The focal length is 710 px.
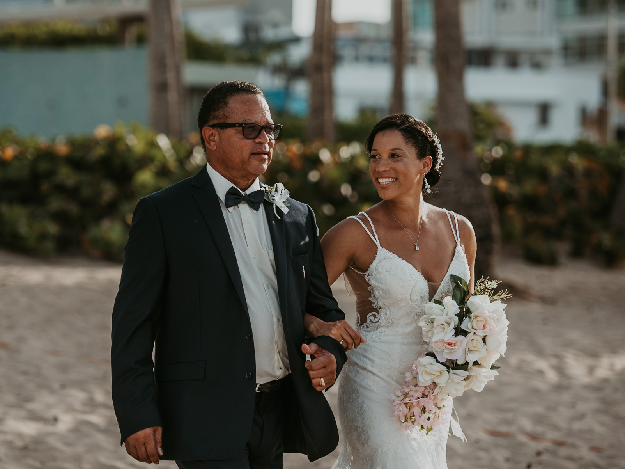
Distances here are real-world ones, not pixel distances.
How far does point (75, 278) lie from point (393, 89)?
10823mm

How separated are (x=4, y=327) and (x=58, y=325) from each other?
1.84ft

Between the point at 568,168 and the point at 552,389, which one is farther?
the point at 568,168

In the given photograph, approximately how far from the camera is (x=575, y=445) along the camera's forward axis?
215 inches

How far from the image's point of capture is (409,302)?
3.37m

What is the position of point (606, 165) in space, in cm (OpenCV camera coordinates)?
(657, -155, 1594)

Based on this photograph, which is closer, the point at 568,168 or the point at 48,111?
the point at 568,168

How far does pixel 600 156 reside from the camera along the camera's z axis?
17691 mm

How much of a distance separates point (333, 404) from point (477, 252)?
452 centimetres

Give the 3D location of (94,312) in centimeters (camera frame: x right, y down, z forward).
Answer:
(-262, 94, 846)

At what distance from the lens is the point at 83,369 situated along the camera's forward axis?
6.60 m

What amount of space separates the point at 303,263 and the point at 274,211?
0.24 meters

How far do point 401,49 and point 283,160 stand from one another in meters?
7.52

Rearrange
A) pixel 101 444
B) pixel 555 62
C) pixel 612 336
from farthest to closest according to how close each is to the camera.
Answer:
pixel 555 62
pixel 612 336
pixel 101 444

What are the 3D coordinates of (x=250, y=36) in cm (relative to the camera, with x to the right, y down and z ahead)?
(-502, -1603, 5701)

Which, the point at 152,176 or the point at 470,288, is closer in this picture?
the point at 470,288

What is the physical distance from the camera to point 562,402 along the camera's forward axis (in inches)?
252

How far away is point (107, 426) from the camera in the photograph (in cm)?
539

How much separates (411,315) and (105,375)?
13.2ft

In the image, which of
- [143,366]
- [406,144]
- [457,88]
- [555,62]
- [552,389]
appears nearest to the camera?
[143,366]

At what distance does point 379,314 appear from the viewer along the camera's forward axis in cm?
346

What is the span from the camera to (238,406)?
2.69 meters

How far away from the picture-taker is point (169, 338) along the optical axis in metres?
2.70
